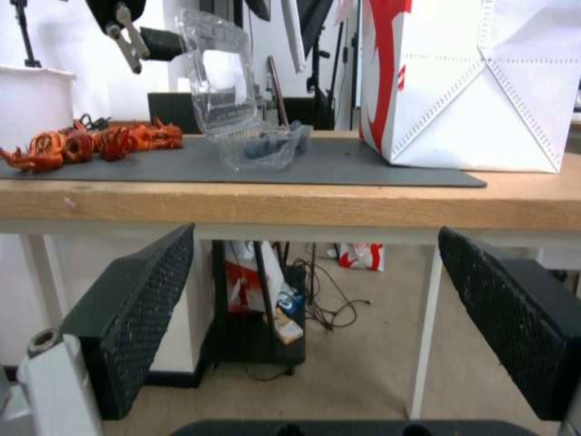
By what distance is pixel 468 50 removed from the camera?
330 millimetres

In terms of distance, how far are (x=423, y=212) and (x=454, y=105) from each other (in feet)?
0.486

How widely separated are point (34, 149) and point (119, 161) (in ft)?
0.296

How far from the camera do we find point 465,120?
0.345 meters

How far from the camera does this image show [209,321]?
1.272m

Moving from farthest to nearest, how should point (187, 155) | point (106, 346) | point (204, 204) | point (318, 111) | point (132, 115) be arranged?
point (318, 111) → point (132, 115) → point (187, 155) → point (204, 204) → point (106, 346)

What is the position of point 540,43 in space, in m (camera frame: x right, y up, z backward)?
(0.275, 0.147, -0.321)

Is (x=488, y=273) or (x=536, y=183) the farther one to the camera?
(x=536, y=183)

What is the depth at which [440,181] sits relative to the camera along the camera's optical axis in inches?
11.80

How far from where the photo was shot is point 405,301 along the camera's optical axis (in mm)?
1634

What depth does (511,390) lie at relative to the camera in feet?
3.715

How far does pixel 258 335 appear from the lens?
49.34 inches

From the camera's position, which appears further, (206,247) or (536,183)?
(206,247)

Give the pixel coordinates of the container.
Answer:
[259, 149]

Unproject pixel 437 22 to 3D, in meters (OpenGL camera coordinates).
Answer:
(0.164, 0.167, -0.325)

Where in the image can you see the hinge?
(238, 131)

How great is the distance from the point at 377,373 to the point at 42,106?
1.214 meters

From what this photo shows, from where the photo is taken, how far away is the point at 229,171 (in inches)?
13.22

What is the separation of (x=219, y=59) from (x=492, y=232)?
0.304m
